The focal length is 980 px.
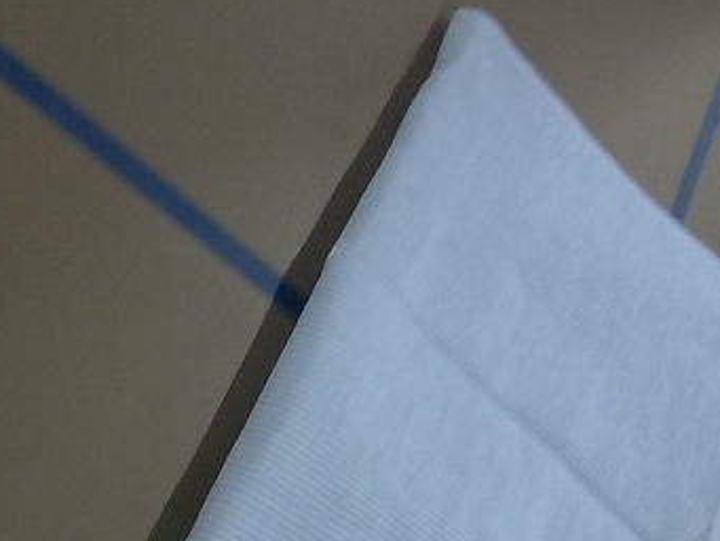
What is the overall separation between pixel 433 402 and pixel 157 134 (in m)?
0.139

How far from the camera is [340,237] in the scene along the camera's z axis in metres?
0.352

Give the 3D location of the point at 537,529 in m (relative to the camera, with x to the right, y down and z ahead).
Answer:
(0.068, 0.100, 0.382)

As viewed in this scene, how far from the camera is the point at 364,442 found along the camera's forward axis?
0.341 m

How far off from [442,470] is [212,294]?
0.111 metres

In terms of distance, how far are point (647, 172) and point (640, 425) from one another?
0.388ft

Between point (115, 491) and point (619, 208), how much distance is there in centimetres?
26.9

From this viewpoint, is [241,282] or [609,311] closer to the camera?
[241,282]

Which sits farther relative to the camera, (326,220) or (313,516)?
(326,220)

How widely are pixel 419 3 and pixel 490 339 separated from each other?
13.4cm

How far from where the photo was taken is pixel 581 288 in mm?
426

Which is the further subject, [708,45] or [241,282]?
[708,45]

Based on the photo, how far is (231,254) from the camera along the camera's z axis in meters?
0.322

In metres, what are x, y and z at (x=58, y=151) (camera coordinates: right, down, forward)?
(-0.090, -0.036, 0.291)

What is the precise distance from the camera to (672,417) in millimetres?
451

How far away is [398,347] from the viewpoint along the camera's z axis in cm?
35.9

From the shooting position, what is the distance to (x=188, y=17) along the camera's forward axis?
1.083ft

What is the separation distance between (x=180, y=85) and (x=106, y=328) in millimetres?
86

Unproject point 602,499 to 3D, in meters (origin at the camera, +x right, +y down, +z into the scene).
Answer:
(0.099, 0.094, 0.410)

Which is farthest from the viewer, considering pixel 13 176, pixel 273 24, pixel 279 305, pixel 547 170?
pixel 547 170

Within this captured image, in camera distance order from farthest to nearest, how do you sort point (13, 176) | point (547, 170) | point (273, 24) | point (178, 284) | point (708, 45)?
point (708, 45), point (547, 170), point (273, 24), point (178, 284), point (13, 176)

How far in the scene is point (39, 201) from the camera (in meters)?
0.283

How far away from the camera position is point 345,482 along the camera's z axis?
1.094 feet
